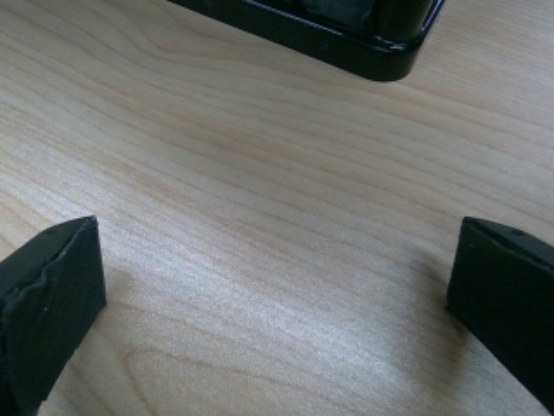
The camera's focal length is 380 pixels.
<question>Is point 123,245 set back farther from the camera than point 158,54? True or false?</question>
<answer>False.</answer>
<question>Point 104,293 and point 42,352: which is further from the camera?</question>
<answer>point 104,293</answer>
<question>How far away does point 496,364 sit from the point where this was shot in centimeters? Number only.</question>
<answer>9.6</answer>
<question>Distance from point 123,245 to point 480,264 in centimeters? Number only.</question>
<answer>8.7</answer>
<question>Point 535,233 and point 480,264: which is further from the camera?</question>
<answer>point 535,233</answer>
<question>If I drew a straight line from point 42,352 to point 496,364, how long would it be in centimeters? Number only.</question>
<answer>10.0</answer>
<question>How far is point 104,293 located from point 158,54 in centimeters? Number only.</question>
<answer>9.0</answer>
